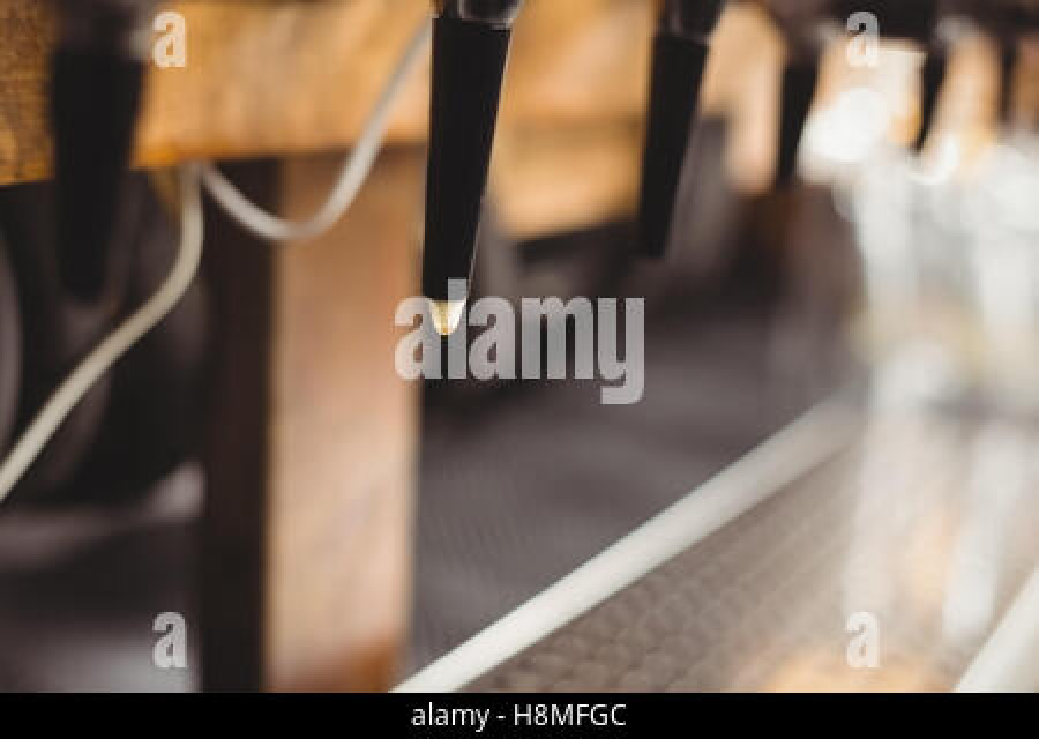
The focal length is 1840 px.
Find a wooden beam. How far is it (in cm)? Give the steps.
Pixel: (312, 439)
Endpoints: (294, 689), (331, 158)
Size in the image = √((331 − 294)² + (689 − 158)²) = 532 px
Real size ≈ 38.0 cm
Depth = focal length × real size / size in the image = 1840 × 38.0 / 532 = 131.4 cm
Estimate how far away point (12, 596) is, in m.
1.747
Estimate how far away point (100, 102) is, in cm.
73.4
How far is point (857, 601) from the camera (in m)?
1.188
